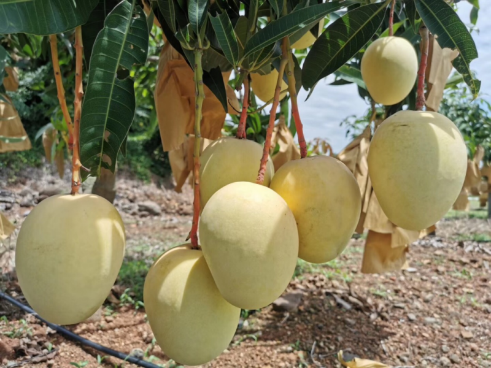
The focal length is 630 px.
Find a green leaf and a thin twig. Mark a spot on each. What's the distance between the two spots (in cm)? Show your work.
Green leaf: pixel (226, 37), depth: about 58.7 cm
Thin twig: pixel (197, 146), depth: about 58.3 cm
Offset in the image plane: about 10.5 cm
Depth offset = 58.7 - 58.3 = 0.4 cm
Total distance = sqrt(offset in the image plane^2 + depth offset^2) = sqrt(10.5^2 + 0.4^2) = 10.5 cm
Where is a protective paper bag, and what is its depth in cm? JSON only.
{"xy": [183, 102], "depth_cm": 88.6}
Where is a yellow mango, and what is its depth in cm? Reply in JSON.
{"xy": [69, 256], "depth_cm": 55.2}
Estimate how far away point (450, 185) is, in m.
0.567
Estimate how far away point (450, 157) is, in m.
0.566
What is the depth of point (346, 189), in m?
0.571
